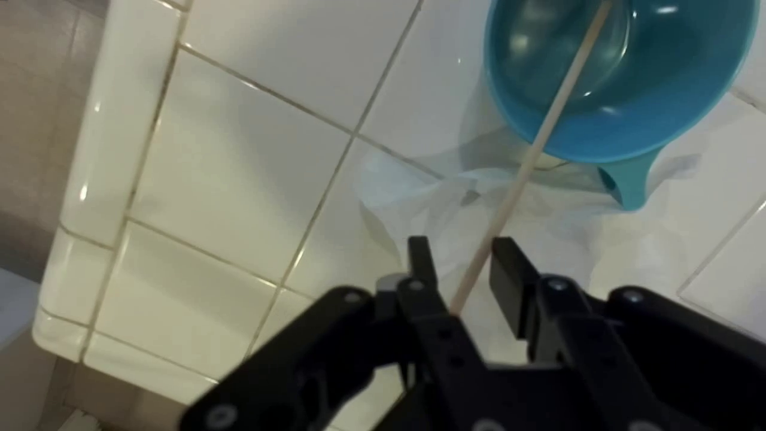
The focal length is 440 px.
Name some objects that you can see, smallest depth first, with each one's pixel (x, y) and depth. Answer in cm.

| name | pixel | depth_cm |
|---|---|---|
| blue plastic cup | [654, 68] | 20.3 |
| white paper towel | [564, 221] | 23.5 |

